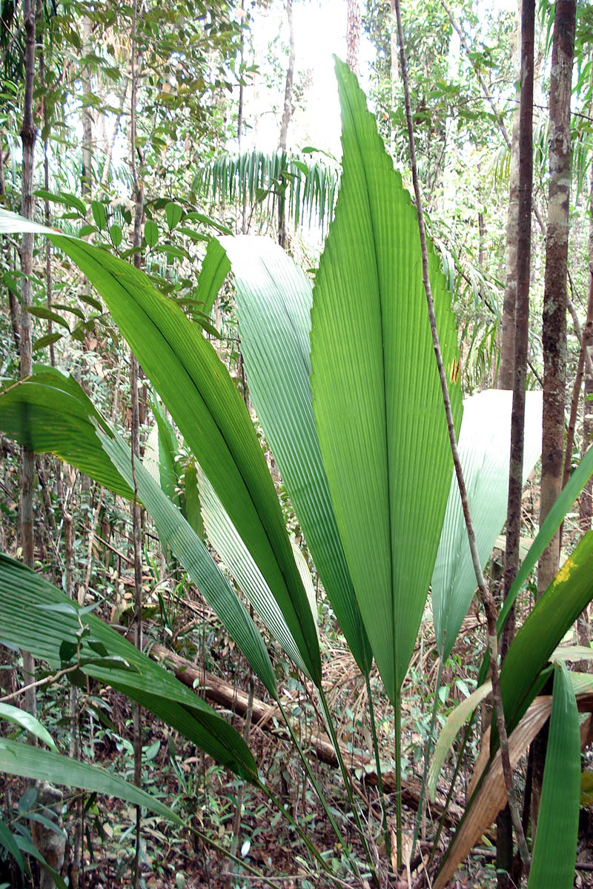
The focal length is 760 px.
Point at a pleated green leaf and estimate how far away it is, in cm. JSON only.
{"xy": [382, 390], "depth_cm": 167.5}
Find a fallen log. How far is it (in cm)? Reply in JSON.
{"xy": [267, 724], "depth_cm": 312.9}
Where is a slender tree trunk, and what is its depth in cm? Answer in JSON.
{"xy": [136, 417], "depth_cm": 239.9}
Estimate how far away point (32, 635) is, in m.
1.595
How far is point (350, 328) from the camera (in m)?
1.646
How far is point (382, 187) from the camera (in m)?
1.571
